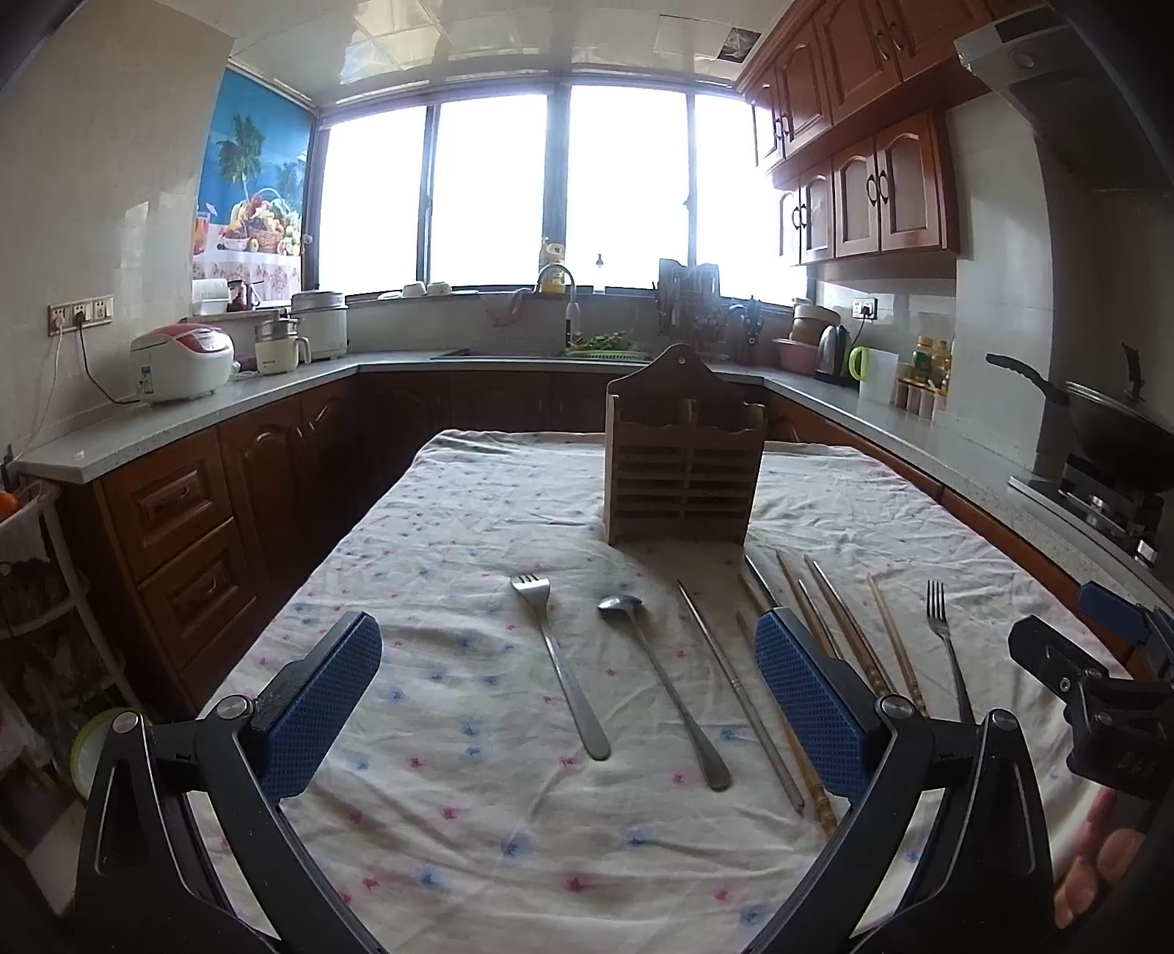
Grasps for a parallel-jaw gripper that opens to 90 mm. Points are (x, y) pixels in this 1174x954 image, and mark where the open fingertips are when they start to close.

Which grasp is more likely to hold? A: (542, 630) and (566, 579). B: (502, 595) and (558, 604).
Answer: B

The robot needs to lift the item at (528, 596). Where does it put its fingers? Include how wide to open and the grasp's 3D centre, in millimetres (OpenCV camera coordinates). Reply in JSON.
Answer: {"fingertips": [[500, 597], [563, 597]], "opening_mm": 47, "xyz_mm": [-25, 87, 334]}

